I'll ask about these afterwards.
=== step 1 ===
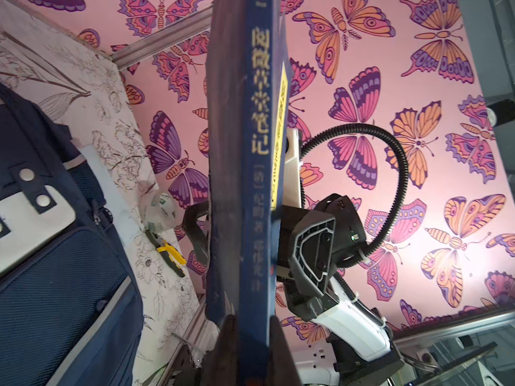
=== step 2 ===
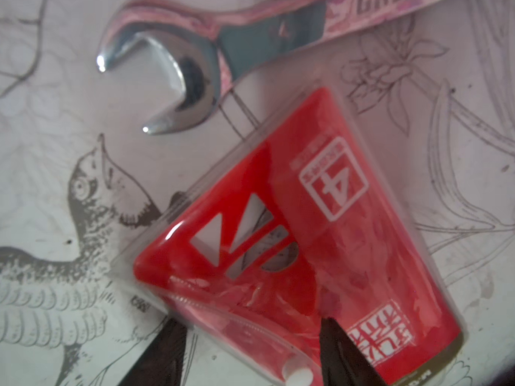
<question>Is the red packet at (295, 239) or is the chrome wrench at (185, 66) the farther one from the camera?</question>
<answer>The red packet.</answer>
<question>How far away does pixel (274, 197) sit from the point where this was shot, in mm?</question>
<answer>About 81 mm.</answer>
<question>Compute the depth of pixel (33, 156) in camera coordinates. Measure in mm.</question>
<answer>About 64 mm.</answer>
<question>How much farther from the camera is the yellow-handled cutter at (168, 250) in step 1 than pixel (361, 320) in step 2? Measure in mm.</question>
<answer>560 mm.</answer>
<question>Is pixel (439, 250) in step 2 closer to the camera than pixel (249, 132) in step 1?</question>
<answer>No.</answer>
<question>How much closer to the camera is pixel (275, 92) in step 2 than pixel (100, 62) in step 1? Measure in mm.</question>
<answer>563 mm.</answer>
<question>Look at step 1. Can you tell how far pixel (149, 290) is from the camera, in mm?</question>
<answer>About 566 mm.</answer>
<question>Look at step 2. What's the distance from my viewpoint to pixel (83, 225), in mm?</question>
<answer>About 74 mm.</answer>
